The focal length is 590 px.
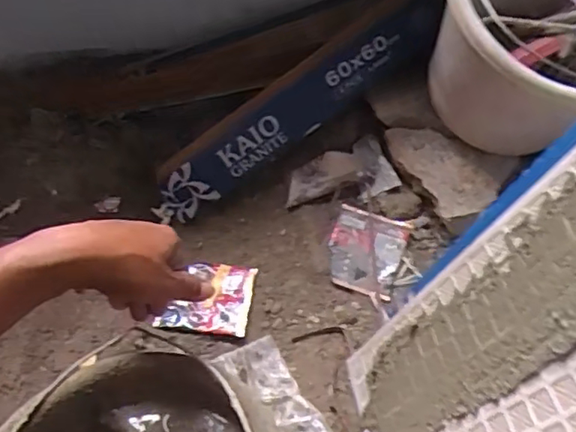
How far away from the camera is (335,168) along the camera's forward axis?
799mm

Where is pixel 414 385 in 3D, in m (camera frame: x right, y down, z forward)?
(0.119, 0.159, 0.556)

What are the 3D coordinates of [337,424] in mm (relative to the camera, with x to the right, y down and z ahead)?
(52, 222, 632)

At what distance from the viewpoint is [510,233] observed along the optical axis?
18.38 inches

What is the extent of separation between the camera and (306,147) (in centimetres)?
79.1

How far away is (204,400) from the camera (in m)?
0.51

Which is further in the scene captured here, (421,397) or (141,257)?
(421,397)

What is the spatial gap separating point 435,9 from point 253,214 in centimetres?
35.3

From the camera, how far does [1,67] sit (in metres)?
0.82

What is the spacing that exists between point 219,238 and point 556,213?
451 mm

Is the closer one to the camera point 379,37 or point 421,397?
point 421,397

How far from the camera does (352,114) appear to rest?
0.80 metres

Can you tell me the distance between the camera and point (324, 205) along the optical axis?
77.6 cm

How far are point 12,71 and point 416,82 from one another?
55.8 cm

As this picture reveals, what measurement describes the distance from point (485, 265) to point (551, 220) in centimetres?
7.5

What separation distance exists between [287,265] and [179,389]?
10.50 inches

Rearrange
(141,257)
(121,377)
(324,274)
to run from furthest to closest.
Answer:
(324,274)
(121,377)
(141,257)

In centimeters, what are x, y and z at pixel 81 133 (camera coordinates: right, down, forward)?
(-32.2, -12.8, 92.3)

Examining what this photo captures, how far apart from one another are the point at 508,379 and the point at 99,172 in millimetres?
632

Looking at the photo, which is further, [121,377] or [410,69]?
[410,69]

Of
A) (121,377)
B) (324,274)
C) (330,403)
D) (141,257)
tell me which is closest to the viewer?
(141,257)

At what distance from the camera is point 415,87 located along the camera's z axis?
798 mm

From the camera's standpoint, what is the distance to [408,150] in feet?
2.55
